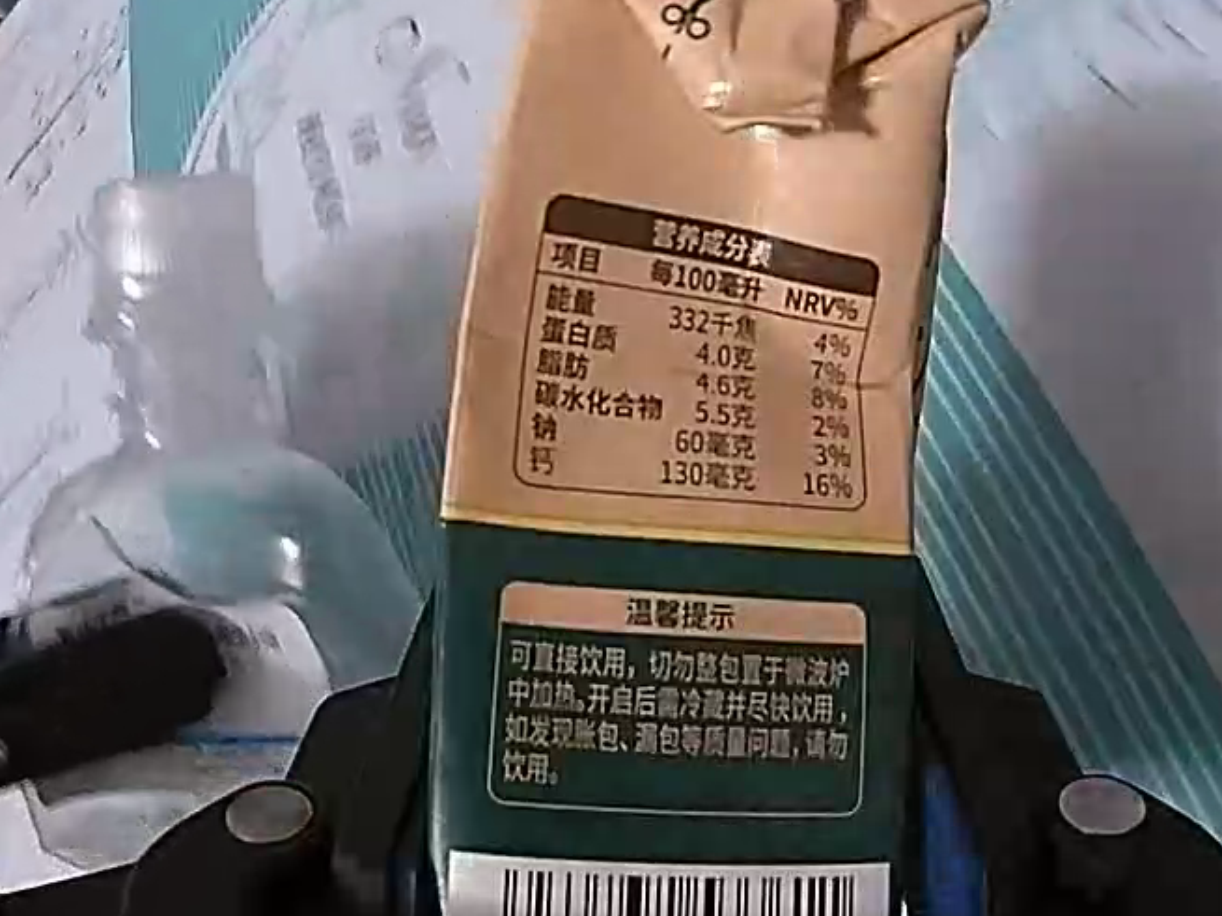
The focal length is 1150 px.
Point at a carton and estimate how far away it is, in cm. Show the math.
Pixel: (672, 707)
Endpoints: (447, 529), (912, 568)
Size in pixels = √((912 − 447)² + (568 − 529)²) = 467 px
Physical size ≈ 3.8 cm
Depth = focal length × physical size ÷ size in pixels = 1150 × 3.8 ÷ 467 = 9.4 cm
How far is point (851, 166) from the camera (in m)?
0.098
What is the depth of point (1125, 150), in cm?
22.9
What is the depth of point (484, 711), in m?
0.084
